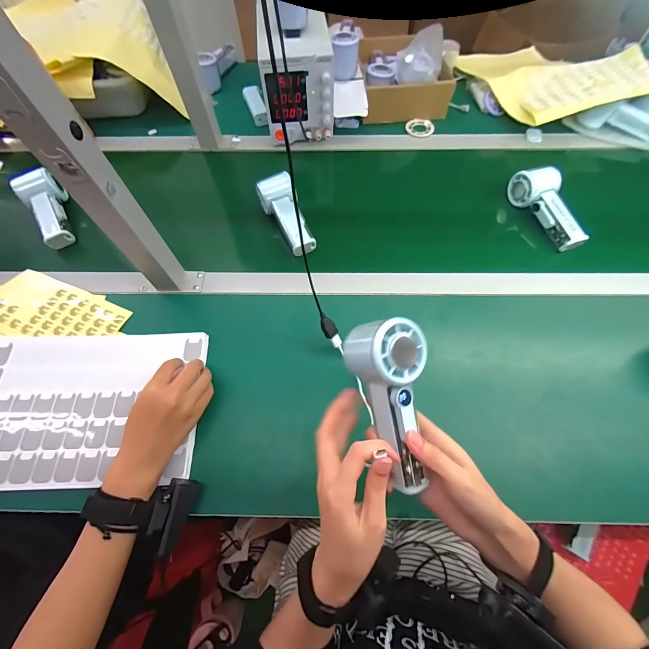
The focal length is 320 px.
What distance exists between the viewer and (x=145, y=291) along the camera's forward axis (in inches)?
19.83

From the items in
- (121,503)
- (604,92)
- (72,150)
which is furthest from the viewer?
(604,92)

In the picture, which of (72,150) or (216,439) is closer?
(72,150)

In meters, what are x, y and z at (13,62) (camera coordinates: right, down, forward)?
(-0.231, -0.195, 0.236)

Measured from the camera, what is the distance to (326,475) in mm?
276

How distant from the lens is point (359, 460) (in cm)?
25.7

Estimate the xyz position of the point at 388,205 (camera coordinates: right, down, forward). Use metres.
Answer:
(0.179, -0.330, 0.882)

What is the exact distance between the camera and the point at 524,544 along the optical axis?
27.8 centimetres

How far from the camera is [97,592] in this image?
12.03 inches

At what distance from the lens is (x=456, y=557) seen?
46.8 centimetres

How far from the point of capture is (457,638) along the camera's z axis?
0.349 m

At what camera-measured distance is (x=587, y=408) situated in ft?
1.313

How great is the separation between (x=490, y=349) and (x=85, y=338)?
0.584 metres

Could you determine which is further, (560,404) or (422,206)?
(422,206)

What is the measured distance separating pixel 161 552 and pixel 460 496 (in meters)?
0.304

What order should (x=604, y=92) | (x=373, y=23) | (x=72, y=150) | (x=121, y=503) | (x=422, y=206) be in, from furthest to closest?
(x=373, y=23) > (x=422, y=206) > (x=604, y=92) > (x=121, y=503) > (x=72, y=150)

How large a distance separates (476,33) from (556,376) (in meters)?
2.377

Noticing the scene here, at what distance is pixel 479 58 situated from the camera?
0.838 meters

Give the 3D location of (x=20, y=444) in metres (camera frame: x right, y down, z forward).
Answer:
(-0.383, 0.151, 0.399)

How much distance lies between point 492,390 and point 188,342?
1.398 ft

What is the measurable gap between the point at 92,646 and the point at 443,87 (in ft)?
3.200

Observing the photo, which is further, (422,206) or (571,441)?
(422,206)

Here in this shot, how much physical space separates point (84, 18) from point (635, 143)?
117.3 cm
